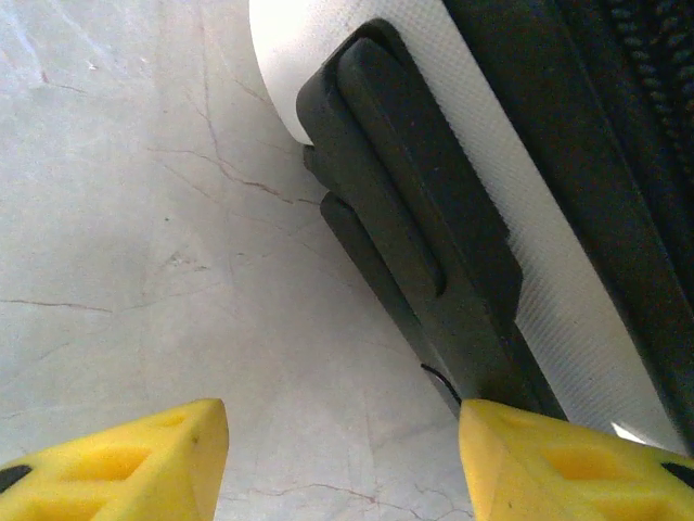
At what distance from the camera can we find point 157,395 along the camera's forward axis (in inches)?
4.45

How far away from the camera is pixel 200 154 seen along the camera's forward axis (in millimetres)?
121

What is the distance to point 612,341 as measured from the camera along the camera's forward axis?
0.077 metres

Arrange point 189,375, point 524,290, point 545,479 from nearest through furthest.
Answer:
point 545,479
point 524,290
point 189,375

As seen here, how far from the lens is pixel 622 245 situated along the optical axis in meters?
0.065

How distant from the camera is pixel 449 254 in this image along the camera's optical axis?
0.252 feet

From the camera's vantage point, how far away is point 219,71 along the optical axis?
0.124 meters

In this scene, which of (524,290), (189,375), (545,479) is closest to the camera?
(545,479)

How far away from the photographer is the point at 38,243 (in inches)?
3.98

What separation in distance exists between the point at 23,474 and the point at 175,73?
10.1cm

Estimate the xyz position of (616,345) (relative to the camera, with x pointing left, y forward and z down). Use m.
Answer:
(-0.050, 0.077, 0.015)

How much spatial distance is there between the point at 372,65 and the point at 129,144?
2.88 inches

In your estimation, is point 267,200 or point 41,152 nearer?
point 41,152

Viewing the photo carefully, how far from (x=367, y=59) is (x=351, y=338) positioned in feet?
0.309

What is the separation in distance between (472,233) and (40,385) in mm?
104

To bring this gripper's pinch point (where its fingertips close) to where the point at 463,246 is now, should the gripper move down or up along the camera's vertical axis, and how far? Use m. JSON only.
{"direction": "up", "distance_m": 0.038}

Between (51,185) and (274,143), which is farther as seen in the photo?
(274,143)

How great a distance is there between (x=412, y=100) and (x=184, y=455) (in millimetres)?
71

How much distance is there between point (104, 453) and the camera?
0.070 metres

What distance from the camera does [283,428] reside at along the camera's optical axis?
0.131 meters

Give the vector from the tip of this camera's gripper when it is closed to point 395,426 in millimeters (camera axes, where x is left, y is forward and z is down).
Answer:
(-19, 59, 23)

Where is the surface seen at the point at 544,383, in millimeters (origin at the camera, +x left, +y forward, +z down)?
(-40, 84, 24)

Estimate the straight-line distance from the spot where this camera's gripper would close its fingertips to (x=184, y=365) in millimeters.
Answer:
50

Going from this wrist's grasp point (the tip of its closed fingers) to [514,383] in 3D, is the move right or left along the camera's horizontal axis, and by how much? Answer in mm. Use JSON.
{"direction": "right", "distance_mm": 33}

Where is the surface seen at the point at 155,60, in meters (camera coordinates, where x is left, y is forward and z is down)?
(0.051, 0.115, -0.055)

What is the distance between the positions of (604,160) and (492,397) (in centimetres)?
5.3
